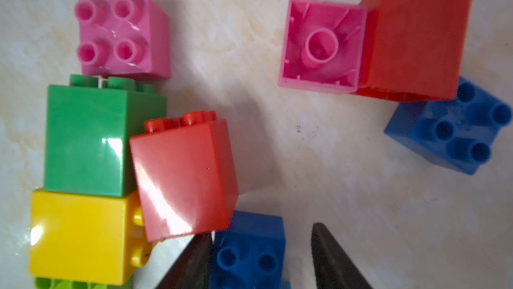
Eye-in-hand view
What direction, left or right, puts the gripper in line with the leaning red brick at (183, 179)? left
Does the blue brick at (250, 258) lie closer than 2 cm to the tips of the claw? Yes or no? yes
